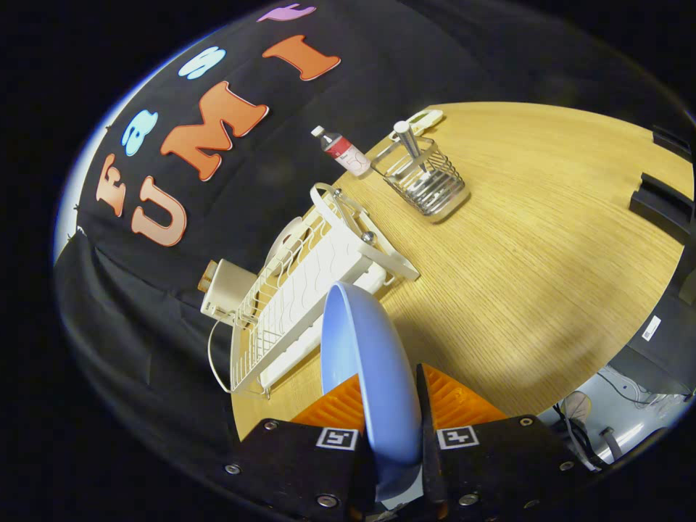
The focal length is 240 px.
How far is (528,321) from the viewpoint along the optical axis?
0.455 feet

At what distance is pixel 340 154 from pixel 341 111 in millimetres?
313

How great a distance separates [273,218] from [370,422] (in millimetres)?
844

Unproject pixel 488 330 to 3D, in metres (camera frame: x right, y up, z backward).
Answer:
(0.113, -0.066, -0.163)

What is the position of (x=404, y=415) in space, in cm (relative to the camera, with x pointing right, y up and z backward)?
(1.9, -7.2, -7.5)

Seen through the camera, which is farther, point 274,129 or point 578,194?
point 274,129

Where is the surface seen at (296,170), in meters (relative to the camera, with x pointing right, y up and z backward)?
(-0.183, 0.345, -0.732)

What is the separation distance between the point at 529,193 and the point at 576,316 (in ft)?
0.509

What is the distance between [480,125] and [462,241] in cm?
29.9

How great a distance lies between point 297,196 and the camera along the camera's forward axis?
0.791 m

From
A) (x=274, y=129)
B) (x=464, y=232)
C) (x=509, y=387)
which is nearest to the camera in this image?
(x=509, y=387)

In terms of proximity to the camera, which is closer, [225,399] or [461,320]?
[461,320]

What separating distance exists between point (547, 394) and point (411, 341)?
0.472ft

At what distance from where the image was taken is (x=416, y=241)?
0.291 metres

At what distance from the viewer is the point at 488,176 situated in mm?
246

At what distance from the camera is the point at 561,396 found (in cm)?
8.4

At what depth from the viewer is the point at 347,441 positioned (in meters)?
0.058

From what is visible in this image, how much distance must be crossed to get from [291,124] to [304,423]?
812mm

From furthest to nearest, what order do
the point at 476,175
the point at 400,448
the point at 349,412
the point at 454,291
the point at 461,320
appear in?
the point at 476,175 → the point at 454,291 → the point at 461,320 → the point at 349,412 → the point at 400,448

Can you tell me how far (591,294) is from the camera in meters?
0.102

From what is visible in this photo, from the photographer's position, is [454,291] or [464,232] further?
[464,232]

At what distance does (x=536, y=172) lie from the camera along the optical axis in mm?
187

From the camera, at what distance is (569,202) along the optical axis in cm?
14.4
